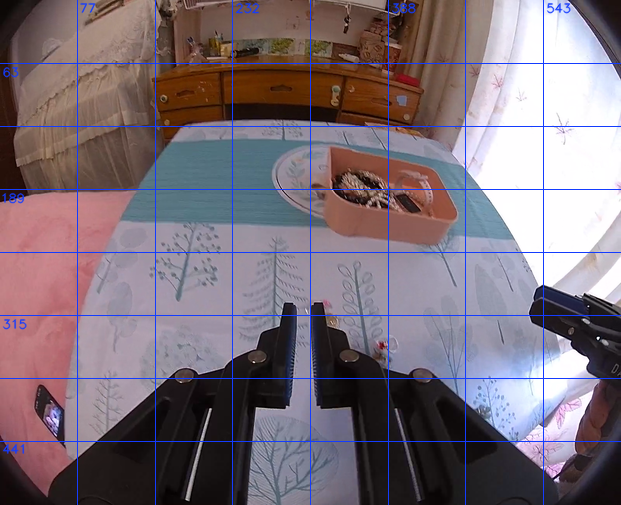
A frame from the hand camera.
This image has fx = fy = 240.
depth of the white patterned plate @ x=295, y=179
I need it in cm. 34.8 centimeters or so.
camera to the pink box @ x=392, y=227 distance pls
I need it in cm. I'd estimate 26.7 centimeters.
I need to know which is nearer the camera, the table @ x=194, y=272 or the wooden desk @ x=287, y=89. The table is the nearer one.
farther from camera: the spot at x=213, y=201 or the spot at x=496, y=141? The farther one is the spot at x=496, y=141.
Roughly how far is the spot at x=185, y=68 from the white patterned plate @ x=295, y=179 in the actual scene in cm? approx 98.4 centimeters
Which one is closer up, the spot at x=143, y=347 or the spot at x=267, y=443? It looks like the spot at x=267, y=443 is nearer.
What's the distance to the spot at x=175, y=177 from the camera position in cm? Estimated at 33.6 centimeters.
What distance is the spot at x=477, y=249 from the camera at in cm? About 29.0 centimeters from the camera.
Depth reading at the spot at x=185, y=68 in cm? It's roughly 77.2 centimeters from the lens.
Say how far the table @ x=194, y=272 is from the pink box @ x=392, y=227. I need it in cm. 22.8 centimeters or so.
